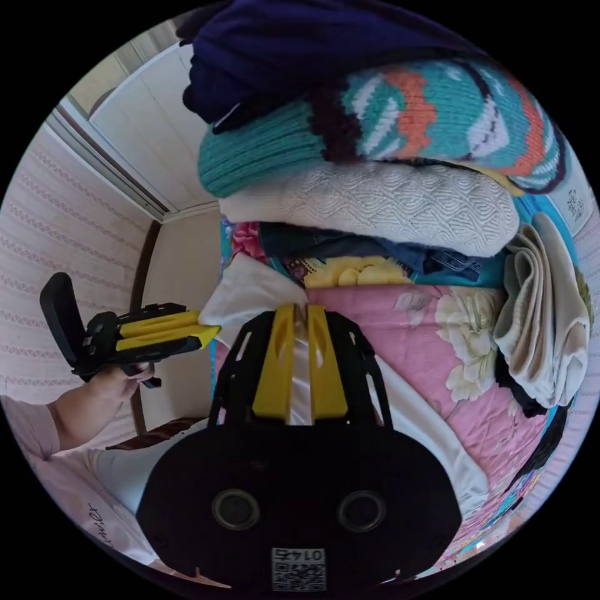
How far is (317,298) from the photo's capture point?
22.9 centimetres

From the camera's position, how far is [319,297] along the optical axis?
22.9 centimetres

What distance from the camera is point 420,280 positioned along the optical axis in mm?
212
